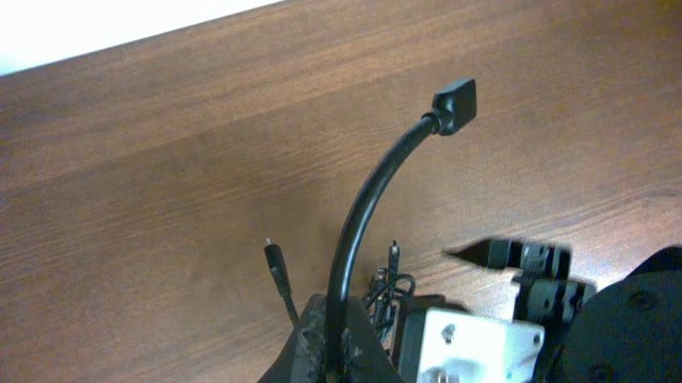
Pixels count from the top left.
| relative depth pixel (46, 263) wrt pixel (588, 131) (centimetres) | -6.3 |
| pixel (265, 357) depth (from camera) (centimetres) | 39.6 |
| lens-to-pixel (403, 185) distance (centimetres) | 43.8 |
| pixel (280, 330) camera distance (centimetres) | 40.2 |
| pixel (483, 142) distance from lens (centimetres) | 45.3 |
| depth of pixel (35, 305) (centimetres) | 39.2 |
